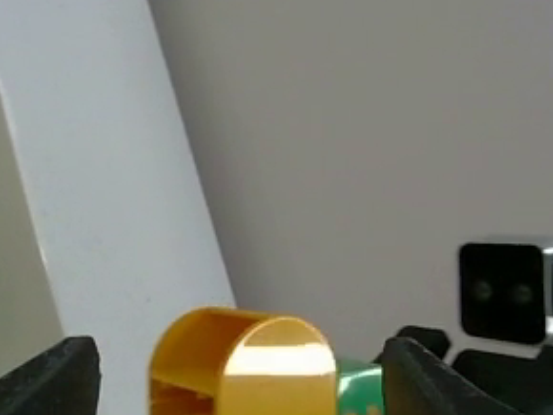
The spot at pixel 435,237 has a depth from the camera of 72.8 cm.
As for the spot at pixel 325,267 and the spot at pixel 359,395, the farther away is the spot at pixel 325,267.
Looking through the camera, the spot at pixel 306,136 is about 77.8 cm away.
